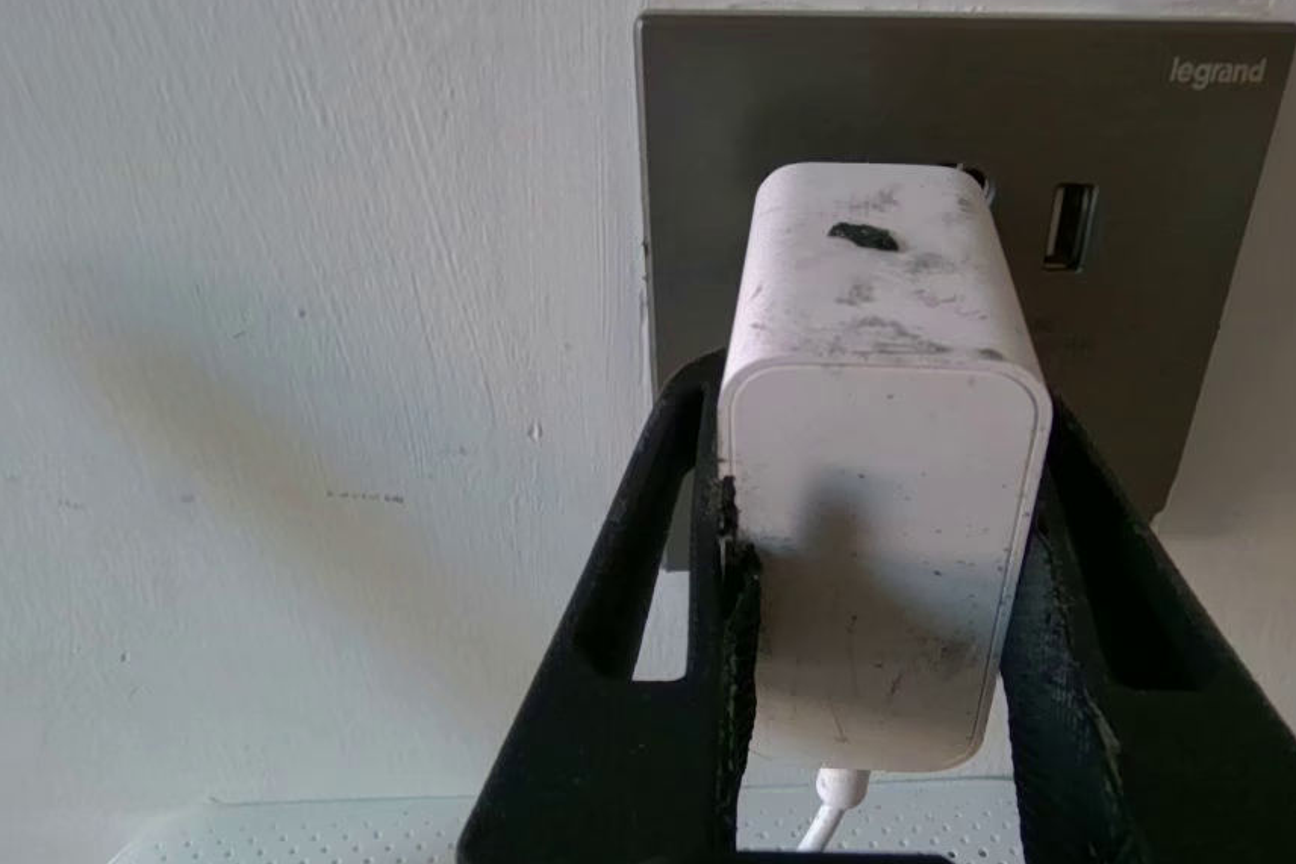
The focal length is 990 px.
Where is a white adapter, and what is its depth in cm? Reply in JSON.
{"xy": [883, 397], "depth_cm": 8.8}
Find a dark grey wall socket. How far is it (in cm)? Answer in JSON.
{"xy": [1105, 117], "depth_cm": 13.6}
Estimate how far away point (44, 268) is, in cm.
14.5
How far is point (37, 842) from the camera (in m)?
0.202
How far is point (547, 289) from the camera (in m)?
0.151
